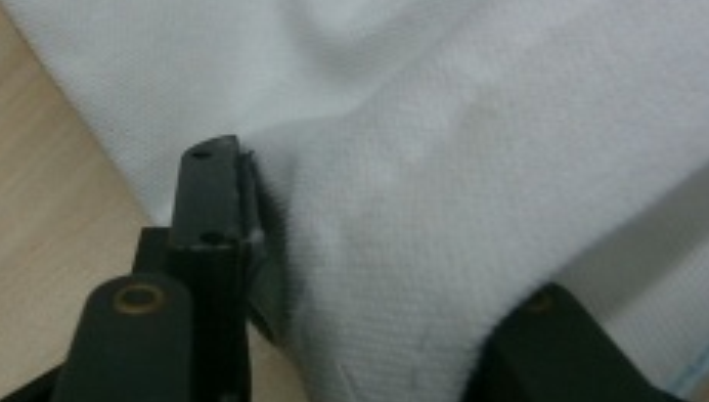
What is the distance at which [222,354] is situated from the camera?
0.079 metres

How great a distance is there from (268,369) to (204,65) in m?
0.065

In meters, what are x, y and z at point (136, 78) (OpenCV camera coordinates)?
(-0.048, -0.027, 0.140)

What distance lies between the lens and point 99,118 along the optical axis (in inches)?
5.44

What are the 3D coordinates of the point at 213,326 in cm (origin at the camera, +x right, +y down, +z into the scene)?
(-1.7, 1.5, 7.8)

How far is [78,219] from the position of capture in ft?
0.468

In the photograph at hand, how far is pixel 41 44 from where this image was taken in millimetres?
140

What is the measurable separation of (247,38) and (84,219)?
0.179 ft

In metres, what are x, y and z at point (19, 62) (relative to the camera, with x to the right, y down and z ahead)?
(-0.081, -0.033, 0.148)

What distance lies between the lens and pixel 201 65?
5.54 inches

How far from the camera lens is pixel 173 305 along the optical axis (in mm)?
68

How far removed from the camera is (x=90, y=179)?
0.471 ft

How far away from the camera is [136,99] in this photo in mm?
139

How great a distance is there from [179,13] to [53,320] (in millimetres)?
73

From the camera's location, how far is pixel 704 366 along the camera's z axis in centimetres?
11.1
